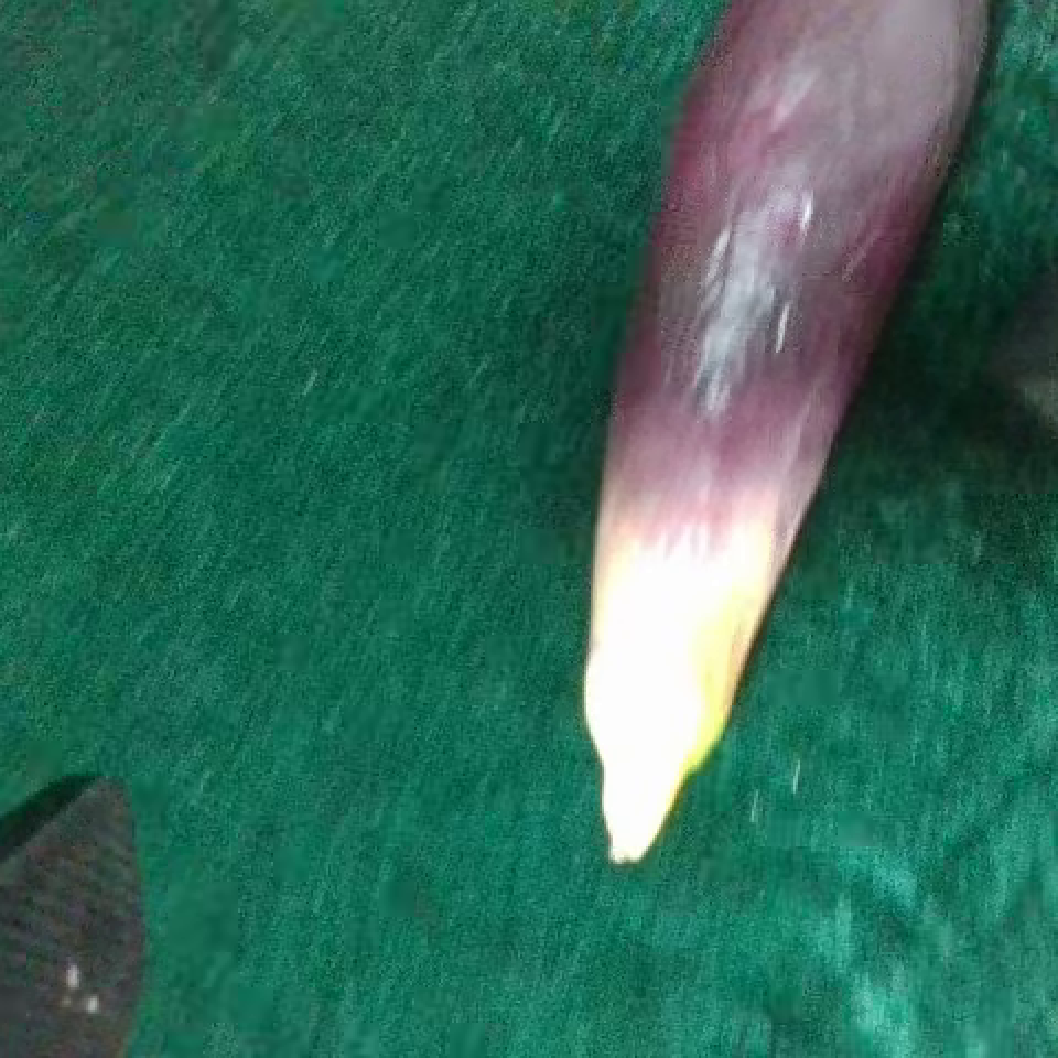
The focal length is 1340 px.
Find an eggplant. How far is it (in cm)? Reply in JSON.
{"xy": [757, 375], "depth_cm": 23.1}
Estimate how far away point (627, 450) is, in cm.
23.8
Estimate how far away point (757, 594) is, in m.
0.241
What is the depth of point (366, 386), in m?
0.258
